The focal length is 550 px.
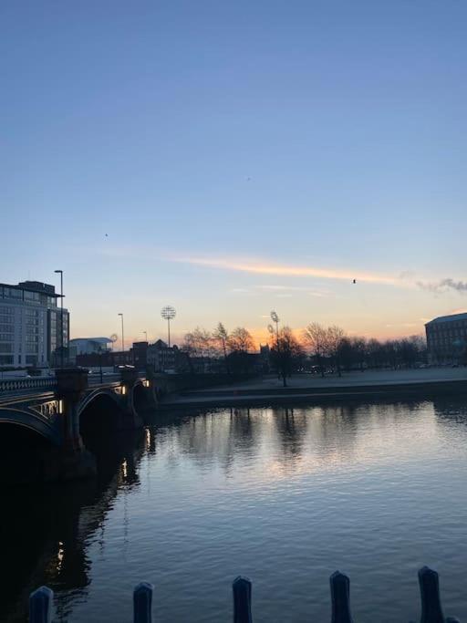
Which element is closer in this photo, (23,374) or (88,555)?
(88,555)

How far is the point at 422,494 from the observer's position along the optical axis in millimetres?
26781

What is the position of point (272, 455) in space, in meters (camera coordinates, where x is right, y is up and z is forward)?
(2.87, -10.66, 41.00)

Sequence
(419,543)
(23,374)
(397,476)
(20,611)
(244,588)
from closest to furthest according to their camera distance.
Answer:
(244,588) → (20,611) → (419,543) → (397,476) → (23,374)

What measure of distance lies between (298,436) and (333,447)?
824cm

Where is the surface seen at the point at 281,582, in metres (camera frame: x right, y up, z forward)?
(1.49, -8.44, 17.28)

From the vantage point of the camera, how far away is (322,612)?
15.1 meters

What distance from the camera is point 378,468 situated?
33781mm

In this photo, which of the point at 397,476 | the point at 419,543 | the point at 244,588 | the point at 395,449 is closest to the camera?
the point at 244,588

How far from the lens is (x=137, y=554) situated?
21.1m

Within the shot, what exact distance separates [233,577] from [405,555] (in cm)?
596

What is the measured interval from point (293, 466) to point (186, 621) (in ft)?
71.3

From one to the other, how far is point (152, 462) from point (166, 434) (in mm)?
17397

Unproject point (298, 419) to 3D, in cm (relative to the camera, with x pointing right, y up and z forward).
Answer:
(776, -1281, 6600)

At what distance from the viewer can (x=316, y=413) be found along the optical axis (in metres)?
71.1

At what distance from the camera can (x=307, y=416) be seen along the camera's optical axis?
68500 mm

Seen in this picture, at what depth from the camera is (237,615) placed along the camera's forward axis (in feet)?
32.9

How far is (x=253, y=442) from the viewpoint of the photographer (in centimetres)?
4884

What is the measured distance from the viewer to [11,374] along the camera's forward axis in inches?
2751

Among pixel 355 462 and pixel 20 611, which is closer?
pixel 20 611

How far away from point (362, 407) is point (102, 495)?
49.6 m

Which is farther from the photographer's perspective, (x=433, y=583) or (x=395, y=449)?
(x=395, y=449)

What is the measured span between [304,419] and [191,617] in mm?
51365
